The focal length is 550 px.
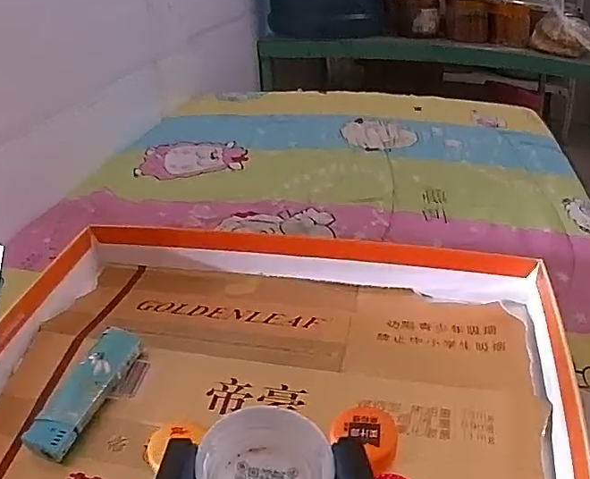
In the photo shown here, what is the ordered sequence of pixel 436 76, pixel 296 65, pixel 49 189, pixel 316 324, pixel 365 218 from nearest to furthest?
pixel 316 324 < pixel 365 218 < pixel 49 189 < pixel 296 65 < pixel 436 76

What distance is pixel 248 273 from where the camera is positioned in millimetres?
353

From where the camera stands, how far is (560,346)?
9.60 inches

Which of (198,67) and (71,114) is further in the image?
(198,67)

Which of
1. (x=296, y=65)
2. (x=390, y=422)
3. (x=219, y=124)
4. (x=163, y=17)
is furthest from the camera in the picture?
(x=296, y=65)

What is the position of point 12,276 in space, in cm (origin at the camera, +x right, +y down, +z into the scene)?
(-21.1, 2.3, 37.3)

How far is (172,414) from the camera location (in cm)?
24.8

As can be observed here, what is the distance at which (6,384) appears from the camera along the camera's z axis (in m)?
0.265

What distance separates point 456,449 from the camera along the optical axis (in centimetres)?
22.5

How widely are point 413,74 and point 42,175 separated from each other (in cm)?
154.2

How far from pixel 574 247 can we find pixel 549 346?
156mm

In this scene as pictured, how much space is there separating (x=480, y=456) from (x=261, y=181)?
328 millimetres

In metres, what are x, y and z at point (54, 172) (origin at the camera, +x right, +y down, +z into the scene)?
(-0.233, -0.070, 0.501)

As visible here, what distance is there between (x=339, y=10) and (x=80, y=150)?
31.10 inches

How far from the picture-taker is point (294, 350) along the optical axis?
285 millimetres

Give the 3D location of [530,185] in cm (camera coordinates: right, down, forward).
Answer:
(22.1, -5.5, 48.3)

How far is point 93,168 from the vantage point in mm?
568

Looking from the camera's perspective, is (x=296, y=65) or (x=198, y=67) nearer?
(x=198, y=67)

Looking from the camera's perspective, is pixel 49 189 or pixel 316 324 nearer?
pixel 316 324

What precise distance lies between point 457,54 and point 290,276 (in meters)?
0.906

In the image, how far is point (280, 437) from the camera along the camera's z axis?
0.113m

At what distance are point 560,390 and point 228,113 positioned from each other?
0.562 metres

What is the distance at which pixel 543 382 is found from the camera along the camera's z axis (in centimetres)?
25.6
